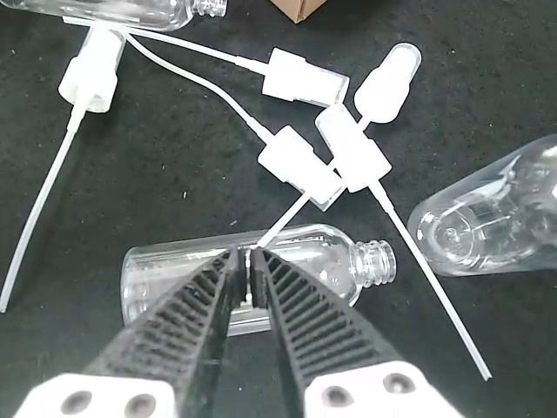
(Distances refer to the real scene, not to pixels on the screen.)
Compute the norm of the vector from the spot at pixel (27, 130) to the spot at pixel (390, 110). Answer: About 184 millimetres, straight-line.
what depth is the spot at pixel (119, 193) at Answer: Estimated at 193 millimetres.
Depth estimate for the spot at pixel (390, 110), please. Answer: Looks like 205 millimetres.
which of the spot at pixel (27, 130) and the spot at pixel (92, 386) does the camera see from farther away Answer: That's the spot at pixel (27, 130).
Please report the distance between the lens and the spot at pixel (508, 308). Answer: I'd say 197 millimetres.
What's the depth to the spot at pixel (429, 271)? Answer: Estimated at 192 millimetres.
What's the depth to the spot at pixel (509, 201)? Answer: 136 millimetres or so.
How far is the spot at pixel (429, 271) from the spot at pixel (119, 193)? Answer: Best guess: 156 millimetres.
